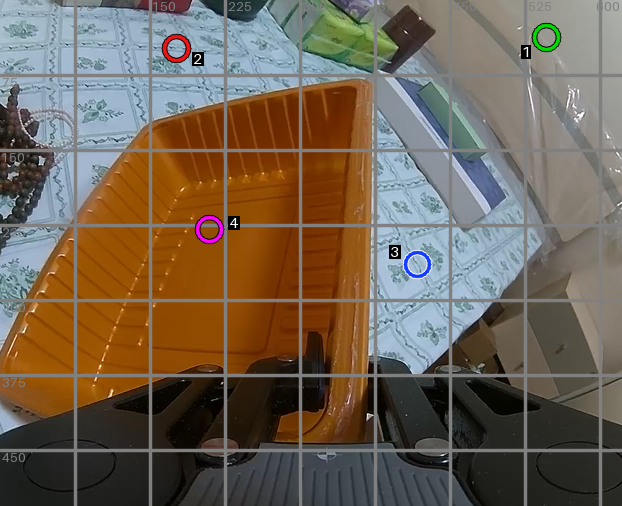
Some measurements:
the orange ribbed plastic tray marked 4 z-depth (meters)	0.25
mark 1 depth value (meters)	1.13
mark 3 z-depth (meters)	0.48
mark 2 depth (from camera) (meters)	0.41
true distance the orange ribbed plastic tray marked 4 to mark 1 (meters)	1.67
